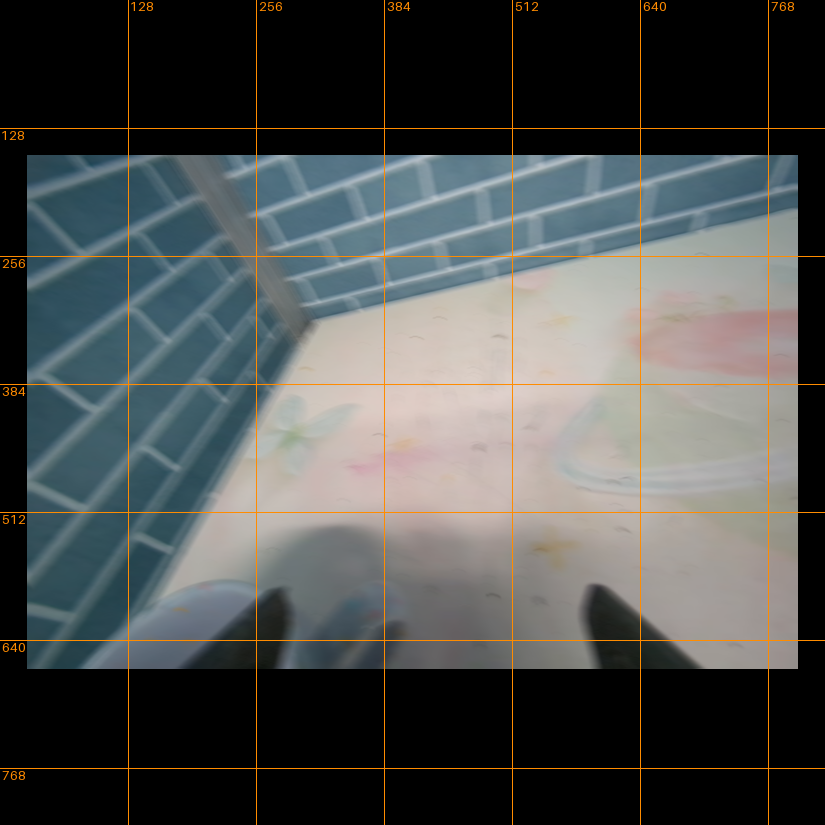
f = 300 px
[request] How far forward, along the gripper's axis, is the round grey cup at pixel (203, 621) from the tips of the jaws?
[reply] 2.1 cm or so.
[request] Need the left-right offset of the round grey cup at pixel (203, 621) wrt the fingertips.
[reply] Should be 10.3 cm to the left.
